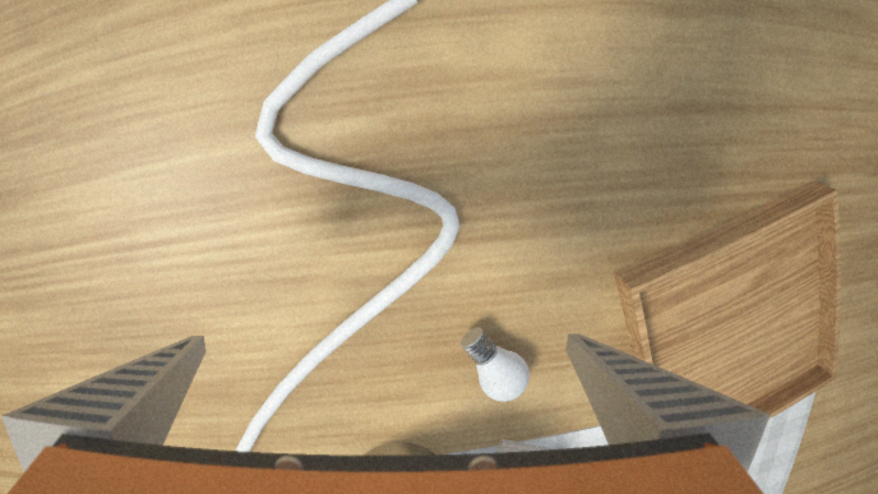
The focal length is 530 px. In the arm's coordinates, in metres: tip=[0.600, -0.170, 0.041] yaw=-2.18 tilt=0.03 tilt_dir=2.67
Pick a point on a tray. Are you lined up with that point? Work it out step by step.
Tray: pixel (745, 303)
Spot straight below the gripper: (384, 260)
Gap right in the picture ≈ 0.182 m
Gap up in the picture ≈ -0.022 m
Picture right, in the arm's axes = (cos(yaw), sin(yaw)) = (cos(-2.18), sin(-2.18)) = (-0.572, -0.820)
Picture up, in the arm's axes = (-sin(yaw), cos(yaw)) = (0.820, -0.572)
Move = gap right · picture right + gap up · picture up = 0.182 · (-0.572, -0.820) + (-0.022) · (0.820, -0.572) = (-0.122, -0.137) m
Target = tip + move = (0.600, -0.170) + (-0.122, -0.137) = (0.478, -0.307) m
Distance to move = √((-0.122)² + (-0.137)²) = 0.183 m
Lined up (within 0.02 m)? 0.183 ≥ 0.02, so no
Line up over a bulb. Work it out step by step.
Bulb: pixel (495, 366)
Spot straight below the gripper: (384, 260)
Gap right in the picture ≈ 0.047 m
Gap up in the picture ≈ -0.041 m
Picture right, in the arm's axes = (cos(yaw), sin(yaw)) = (cos(-2.18), sin(-2.18)) = (-0.572, -0.820)
Picture up, in the arm's axes = (-sin(yaw), cos(yaw)) = (0.820, -0.572)
Move = gap right · picture right + gap up · picture up = 0.047 · (-0.572, -0.820) + (-0.041) · (0.820, -0.572) = (-0.061, -0.015) m
Target = tip + move = (0.600, -0.170) + (-0.061, -0.015) = (0.539, -0.185) m
Distance to move = √((-0.061)² + (-0.015)²) = 0.063 m
Lined up already (within 0.02 m)? 0.063 ≥ 0.02, so no
